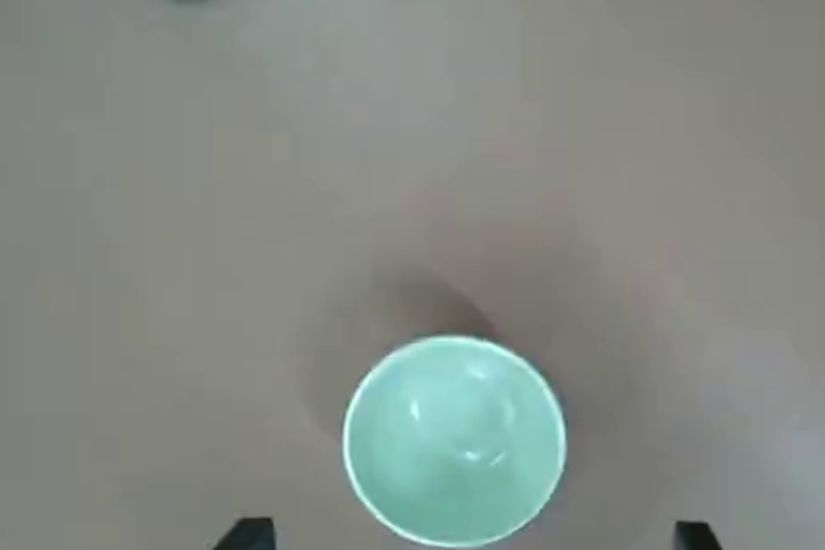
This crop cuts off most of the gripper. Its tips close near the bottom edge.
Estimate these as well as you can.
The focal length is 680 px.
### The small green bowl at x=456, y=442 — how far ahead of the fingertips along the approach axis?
Approx. 25.6 centimetres

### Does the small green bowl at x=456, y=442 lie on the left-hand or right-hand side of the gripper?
Left

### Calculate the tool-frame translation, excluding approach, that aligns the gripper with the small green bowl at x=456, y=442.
Left: 3.2 centimetres / down: 6.3 centimetres

